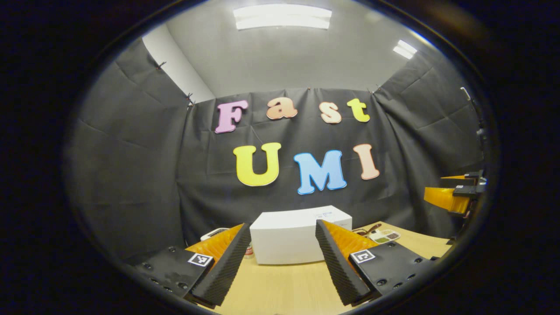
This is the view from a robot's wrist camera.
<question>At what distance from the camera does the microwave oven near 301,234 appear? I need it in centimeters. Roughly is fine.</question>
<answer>48</answer>
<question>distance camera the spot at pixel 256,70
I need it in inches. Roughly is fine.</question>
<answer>82</answer>
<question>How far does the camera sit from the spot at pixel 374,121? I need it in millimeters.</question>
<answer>1093</answer>
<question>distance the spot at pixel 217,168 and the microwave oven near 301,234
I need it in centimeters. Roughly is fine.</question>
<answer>78</answer>
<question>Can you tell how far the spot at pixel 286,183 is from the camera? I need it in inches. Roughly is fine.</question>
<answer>37</answer>
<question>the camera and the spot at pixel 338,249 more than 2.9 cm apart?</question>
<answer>yes</answer>
